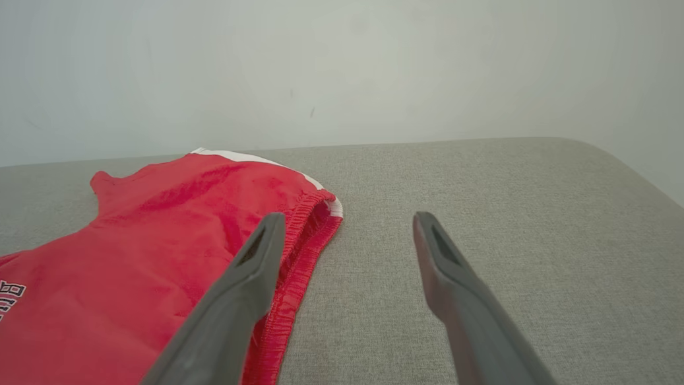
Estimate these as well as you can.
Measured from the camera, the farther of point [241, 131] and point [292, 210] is point [241, 131].
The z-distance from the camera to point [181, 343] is 6 centimeters.
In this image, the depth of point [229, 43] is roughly 52 centimeters.
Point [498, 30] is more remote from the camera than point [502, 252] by 23 centimeters.
